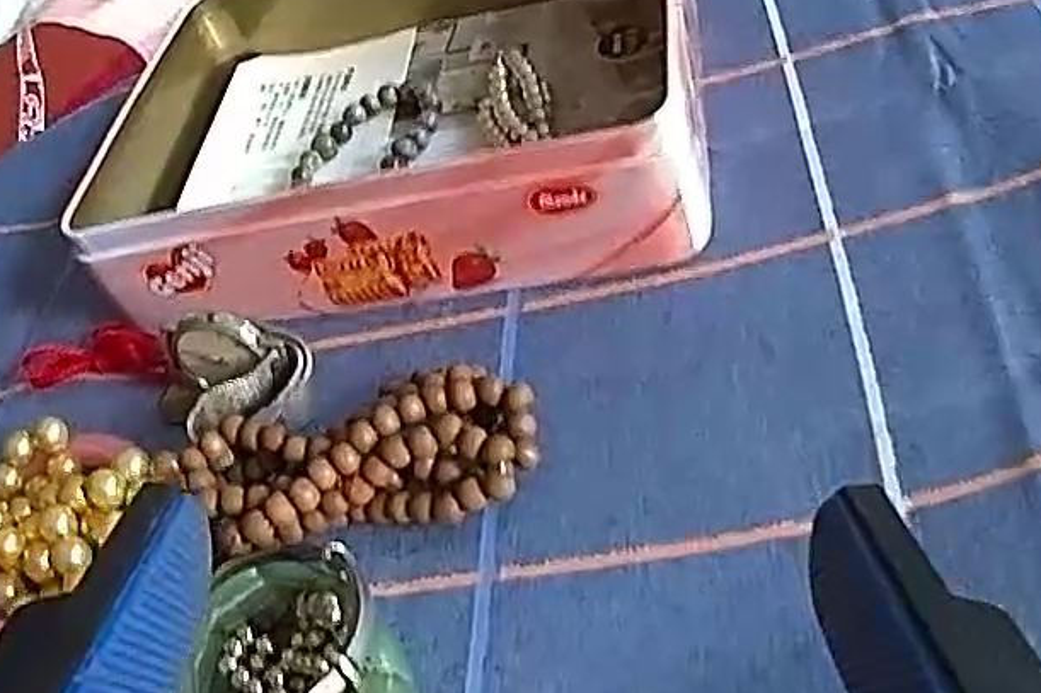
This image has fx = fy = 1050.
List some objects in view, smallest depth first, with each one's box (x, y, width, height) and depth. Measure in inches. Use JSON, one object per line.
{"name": "brown wooden bead bracelet", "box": [155, 364, 385, 198], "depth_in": 9.5}
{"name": "red string", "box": [17, 322, 153, 68], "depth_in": 12.6}

